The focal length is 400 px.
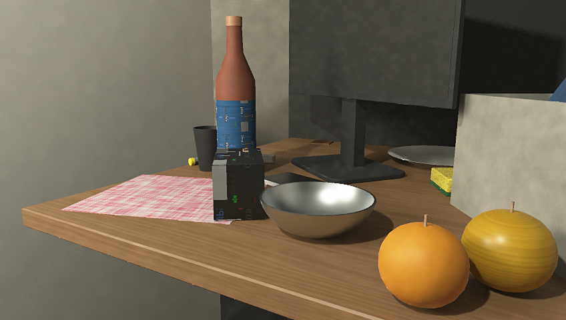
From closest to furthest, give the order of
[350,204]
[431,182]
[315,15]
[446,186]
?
1. [350,204]
2. [446,186]
3. [431,182]
4. [315,15]

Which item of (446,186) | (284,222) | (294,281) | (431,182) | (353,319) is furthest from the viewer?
(431,182)

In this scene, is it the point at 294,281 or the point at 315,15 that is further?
the point at 315,15

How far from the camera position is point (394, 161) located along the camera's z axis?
3.064 feet

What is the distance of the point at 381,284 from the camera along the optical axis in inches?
15.15

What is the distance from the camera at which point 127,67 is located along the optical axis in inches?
44.37

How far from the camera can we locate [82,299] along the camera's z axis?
3.552ft

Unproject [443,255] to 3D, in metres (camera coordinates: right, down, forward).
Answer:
(0.127, 0.076, 0.317)

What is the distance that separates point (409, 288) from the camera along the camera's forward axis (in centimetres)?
32.2

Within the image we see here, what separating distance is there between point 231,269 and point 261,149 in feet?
2.266

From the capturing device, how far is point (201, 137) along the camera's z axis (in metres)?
0.811

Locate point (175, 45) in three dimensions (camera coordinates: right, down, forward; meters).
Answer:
(-0.340, -0.363, 1.268)

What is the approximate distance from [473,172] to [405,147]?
1.514ft

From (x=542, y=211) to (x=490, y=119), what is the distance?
14.1 centimetres

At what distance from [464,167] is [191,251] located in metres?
0.399

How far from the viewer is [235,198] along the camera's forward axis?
543 mm

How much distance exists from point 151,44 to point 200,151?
0.537 meters

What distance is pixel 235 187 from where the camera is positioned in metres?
0.540

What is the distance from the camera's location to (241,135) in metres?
0.753

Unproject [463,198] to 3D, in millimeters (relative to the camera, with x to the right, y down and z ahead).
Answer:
(263, 56, 587)

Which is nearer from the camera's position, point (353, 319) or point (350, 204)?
point (353, 319)

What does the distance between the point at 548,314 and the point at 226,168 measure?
375 millimetres

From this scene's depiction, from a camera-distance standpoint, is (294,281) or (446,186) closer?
(294,281)
